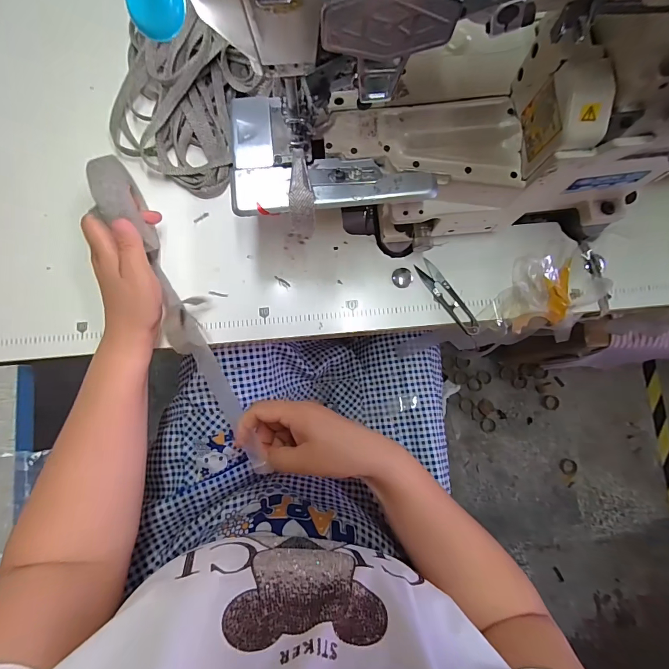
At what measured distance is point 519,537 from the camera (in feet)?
3.590

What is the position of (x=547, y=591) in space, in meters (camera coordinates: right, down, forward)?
(0.625, 0.756, 1.065)

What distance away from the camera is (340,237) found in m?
0.422

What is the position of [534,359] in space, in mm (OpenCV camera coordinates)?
(565, 70, 1025)

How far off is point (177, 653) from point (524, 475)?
3.744 ft

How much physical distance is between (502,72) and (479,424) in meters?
0.990

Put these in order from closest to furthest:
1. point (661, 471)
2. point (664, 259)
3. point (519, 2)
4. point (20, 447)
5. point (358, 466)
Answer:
point (519, 2)
point (358, 466)
point (20, 447)
point (664, 259)
point (661, 471)

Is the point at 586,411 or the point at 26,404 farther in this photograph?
the point at 586,411

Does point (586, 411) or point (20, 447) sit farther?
point (586, 411)

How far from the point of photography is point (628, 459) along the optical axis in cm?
112.4

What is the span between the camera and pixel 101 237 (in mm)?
331

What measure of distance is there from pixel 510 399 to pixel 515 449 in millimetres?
153

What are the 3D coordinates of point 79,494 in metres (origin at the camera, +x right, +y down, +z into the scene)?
(-0.219, 0.138, 0.311)

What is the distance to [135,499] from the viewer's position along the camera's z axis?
1.138 ft

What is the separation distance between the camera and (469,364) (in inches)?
44.09

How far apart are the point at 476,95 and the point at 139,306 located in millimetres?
350

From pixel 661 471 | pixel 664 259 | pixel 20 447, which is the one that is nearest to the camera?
pixel 20 447

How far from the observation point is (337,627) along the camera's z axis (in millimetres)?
238

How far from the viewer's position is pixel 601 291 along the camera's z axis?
1.347 ft

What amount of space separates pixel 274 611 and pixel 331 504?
0.173 m

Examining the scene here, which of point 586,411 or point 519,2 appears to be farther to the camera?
point 586,411

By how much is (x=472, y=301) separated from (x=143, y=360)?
357 mm

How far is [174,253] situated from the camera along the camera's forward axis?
408mm
